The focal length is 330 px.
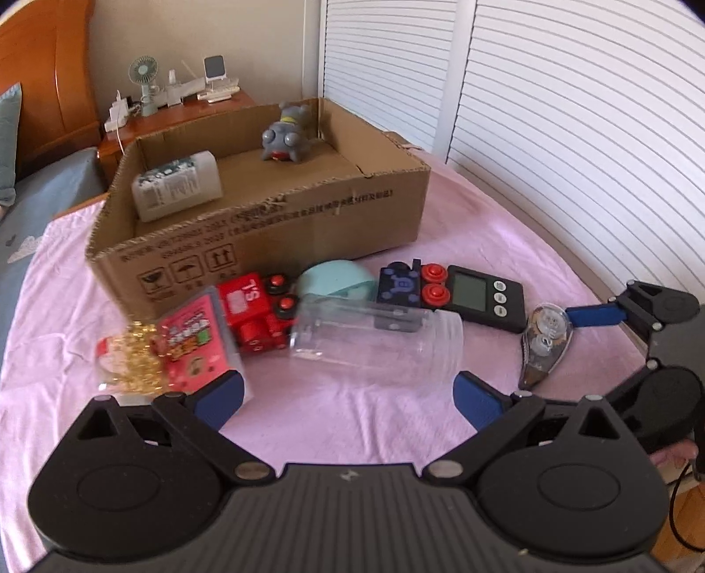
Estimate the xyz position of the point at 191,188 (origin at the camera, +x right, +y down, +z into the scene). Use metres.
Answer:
(-0.144, -0.098, 0.265)

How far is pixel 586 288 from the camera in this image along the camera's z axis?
0.858 feet

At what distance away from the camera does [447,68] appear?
552 millimetres

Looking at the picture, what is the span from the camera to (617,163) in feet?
1.047

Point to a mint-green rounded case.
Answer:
[337, 278]

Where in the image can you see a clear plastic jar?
(375, 340)

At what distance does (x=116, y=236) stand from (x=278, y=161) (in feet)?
0.707

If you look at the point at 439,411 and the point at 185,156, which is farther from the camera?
the point at 185,156

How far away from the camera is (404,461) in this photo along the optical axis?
16.8cm

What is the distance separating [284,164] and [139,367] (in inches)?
11.07

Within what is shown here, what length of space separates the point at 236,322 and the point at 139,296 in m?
0.075

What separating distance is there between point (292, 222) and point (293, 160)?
18.3cm

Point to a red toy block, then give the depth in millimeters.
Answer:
(253, 313), 199 millimeters

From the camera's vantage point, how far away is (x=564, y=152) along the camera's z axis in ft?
1.303

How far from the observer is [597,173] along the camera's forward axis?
35.8 cm

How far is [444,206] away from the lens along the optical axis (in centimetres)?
34.0

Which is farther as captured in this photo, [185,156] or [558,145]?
[558,145]

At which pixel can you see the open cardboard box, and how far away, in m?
(265, 221), 0.201 m

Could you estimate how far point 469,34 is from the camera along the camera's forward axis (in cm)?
44.1

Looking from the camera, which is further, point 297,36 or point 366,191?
point 297,36

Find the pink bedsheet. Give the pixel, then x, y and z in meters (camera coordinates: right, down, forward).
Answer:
(463, 229), at (0.115, -0.067, 0.314)

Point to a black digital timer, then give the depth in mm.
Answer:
(484, 297), 243 mm

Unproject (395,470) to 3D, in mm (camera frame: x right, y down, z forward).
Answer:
(9, 35, 59)
